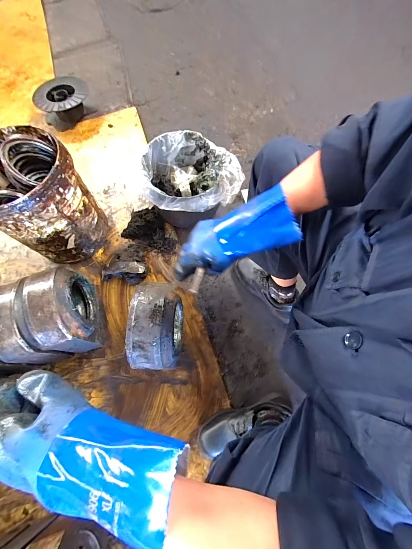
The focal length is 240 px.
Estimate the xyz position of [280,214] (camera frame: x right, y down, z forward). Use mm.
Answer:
(105, -84, 336)

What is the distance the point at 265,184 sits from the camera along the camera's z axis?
1.460 ft

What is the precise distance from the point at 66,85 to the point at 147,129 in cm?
40.4

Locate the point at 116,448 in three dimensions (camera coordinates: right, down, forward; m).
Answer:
(-0.076, 0.147, 0.201)

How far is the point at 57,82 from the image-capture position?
1.097 meters

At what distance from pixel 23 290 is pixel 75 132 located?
89.8 cm

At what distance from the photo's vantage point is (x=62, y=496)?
0.677ft

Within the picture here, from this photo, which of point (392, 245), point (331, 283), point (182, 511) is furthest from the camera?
point (331, 283)

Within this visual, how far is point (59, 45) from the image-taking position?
1.371 metres

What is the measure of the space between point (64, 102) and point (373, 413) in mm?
1437

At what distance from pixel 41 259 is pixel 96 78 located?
1054mm

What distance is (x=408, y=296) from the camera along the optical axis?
0.703 feet

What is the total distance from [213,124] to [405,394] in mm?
1209

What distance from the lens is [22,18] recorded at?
1456 millimetres

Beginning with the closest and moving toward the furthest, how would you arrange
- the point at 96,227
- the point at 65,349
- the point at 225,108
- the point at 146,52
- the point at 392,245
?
1. the point at 392,245
2. the point at 65,349
3. the point at 96,227
4. the point at 225,108
5. the point at 146,52

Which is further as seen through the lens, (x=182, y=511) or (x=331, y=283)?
(x=331, y=283)

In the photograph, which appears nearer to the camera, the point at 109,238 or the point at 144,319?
the point at 144,319

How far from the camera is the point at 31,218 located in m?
0.617

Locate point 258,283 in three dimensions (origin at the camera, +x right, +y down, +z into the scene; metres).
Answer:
(0.162, 0.027, 0.738)

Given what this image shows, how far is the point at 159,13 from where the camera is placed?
4.978 feet

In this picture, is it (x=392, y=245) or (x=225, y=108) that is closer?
(x=392, y=245)

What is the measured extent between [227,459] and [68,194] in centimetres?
71.3

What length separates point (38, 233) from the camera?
677 mm
